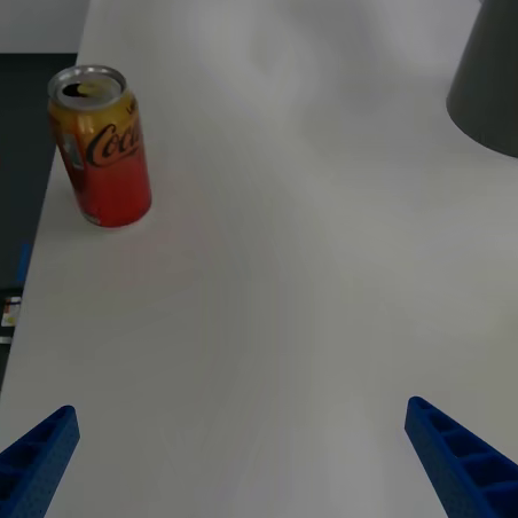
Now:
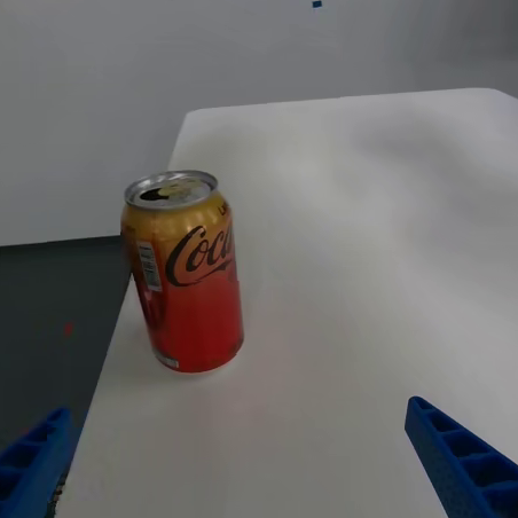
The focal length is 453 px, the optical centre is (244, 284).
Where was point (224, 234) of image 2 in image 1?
[131, 128]
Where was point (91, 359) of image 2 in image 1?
[19, 190]
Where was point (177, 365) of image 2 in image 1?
[98, 221]
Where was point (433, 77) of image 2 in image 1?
out of view
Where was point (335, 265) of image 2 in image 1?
[234, 139]
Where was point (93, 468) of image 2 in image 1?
[40, 294]
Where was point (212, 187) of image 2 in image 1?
[122, 86]
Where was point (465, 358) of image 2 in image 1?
[314, 225]
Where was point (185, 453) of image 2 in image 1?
[105, 285]
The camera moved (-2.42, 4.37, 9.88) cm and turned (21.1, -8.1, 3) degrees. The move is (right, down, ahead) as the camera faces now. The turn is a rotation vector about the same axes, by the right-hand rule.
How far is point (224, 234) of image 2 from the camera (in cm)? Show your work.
In image 1: (131, 128)
Lens distortion: small
Corrected for the turn = (131, 128) rotated by (-21.1, 8.1, -3) degrees = (199, 306)
Disparity in y = 306 - 234 = 72 px
Pixels from centre = 306 - 284 = 22 px
Depth = (focal length · move down - pixels from centre · move ahead) / disparity = (453 · 4.37 - 22 · 9.88) / 72 = (1979.61 - 217.36) / 72 = 1762.25 / 72 = 24.5 cm
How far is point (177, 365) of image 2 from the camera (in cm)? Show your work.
In image 1: (98, 221)
Lens distortion: small
Corrected for the turn = (98, 221) rotated by (-21.1, 8.1, -3) degrees = (166, 396)
Disparity in y = 396 - 365 = 31 px
Pixels from centre = 396 - 284 = 112 px
Depth = (focal length · move down - pixels from centre · move ahead) / disparity = (453 · 4.37 - 112 · 9.88) / 31 = (1979.61 - 1106.56) / 31 = 873.05 / 31 = 28.2 cm
